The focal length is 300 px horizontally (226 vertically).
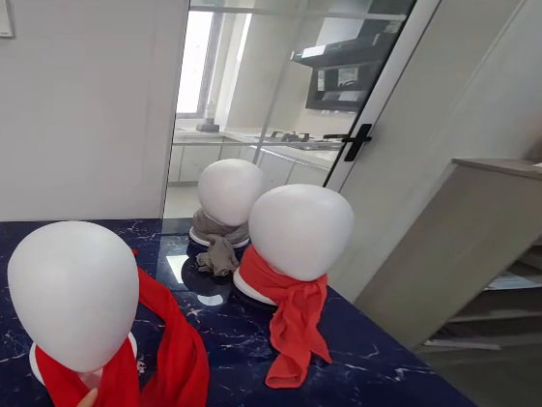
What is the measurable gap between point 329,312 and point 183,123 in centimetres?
301.7

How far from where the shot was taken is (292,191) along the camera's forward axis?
0.611 m

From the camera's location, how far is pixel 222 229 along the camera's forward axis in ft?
2.583

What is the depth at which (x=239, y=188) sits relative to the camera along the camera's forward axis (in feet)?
2.490

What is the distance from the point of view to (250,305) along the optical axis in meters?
0.613

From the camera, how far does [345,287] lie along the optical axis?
1.651 metres

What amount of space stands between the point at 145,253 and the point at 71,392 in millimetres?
454

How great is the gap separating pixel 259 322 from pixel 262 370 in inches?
4.46

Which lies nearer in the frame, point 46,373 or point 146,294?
point 46,373

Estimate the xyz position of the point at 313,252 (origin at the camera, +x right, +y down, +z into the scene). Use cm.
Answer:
(6.3, 10.7, 57.2)

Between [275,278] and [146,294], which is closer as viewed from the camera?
[146,294]

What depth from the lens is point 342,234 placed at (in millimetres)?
606

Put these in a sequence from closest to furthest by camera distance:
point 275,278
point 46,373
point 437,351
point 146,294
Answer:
point 46,373 < point 146,294 < point 275,278 < point 437,351

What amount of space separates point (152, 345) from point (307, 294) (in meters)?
0.288

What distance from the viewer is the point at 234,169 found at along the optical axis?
0.755 m

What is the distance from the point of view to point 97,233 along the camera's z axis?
32.0cm

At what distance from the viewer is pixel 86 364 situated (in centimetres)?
25.9

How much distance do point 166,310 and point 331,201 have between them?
37.5 cm

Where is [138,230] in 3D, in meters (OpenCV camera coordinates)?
(-0.352, 0.095, 0.811)

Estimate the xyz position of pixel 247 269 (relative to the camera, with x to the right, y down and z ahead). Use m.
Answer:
(-0.039, 0.175, 0.638)

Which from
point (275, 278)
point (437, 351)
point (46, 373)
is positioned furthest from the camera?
point (437, 351)

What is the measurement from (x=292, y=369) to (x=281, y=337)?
72 mm
